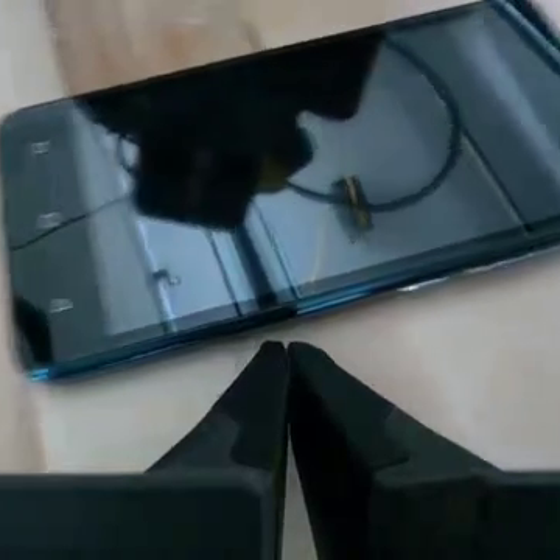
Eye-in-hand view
The fingertips would draw even with the phone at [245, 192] after a forward move of 2.2 cm.
Centering the claw on the phone means moving it 1.1 cm left and 3.3 cm up.
